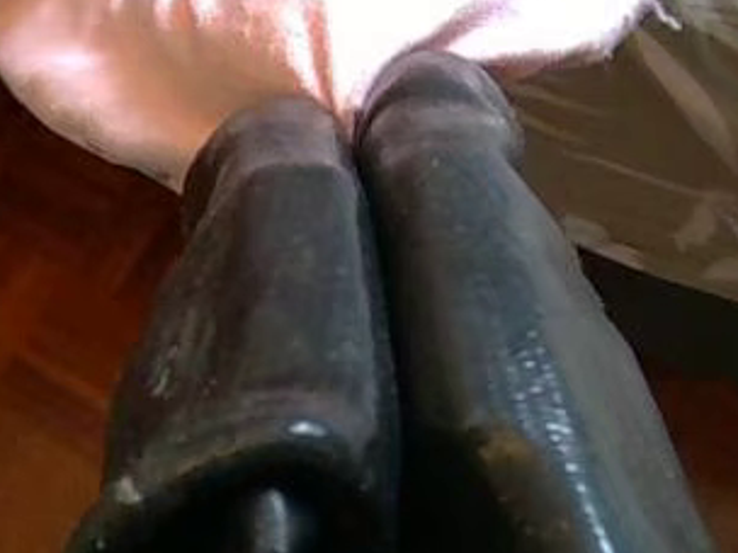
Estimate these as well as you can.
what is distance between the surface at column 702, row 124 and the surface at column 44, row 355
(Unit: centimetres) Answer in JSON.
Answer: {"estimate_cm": 62.1}
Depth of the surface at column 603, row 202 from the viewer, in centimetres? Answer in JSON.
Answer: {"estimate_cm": 52.0}
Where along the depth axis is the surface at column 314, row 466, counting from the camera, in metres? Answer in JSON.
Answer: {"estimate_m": 0.078}
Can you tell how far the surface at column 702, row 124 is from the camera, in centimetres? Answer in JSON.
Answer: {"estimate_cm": 43.8}
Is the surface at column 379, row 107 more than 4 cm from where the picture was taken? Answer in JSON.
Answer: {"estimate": true}
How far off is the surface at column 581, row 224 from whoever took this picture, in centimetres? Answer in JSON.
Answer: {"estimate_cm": 54.6}
